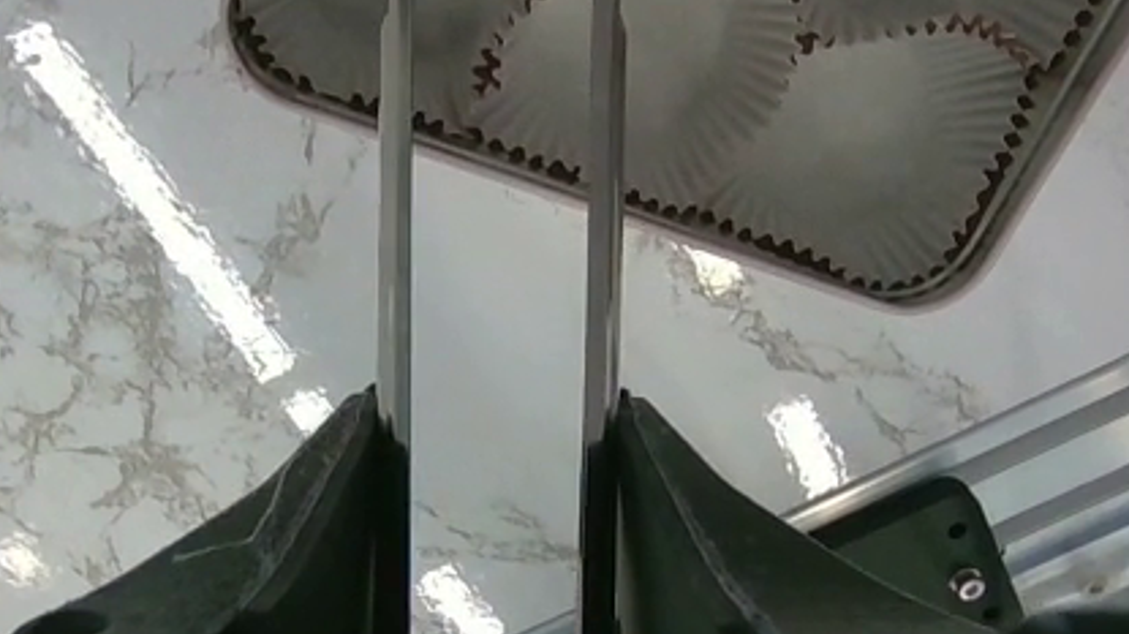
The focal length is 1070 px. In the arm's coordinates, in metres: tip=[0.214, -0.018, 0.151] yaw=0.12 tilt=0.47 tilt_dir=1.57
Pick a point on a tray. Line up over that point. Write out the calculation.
Tray: at (880, 14)
Where the gripper would land: (466, 137)
Error right in the picture: about 0.098 m
Error up in the picture: about 0.036 m
Picture right, in the arm's axes = (cos(yaw), sin(yaw)) = (cos(0.12), sin(0.12)) = (0.993, 0.120)
Picture up, in the arm's axes = (-sin(yaw), cos(yaw)) = (-0.120, 0.993)
Move = error right * picture right + error up * picture up = 0.098 * (0.993, 0.120) + 0.036 * (-0.120, 0.993) = (0.093, 0.048) m
Goal = tip + move = (0.214, -0.018) + (0.093, 0.048) = (0.307, 0.030) m
Length of the move = sqrt(0.093^2 + 0.048^2) = 0.105 m
Lined up before moving (within 0.02 m)? 0.105 >= 0.02, so no
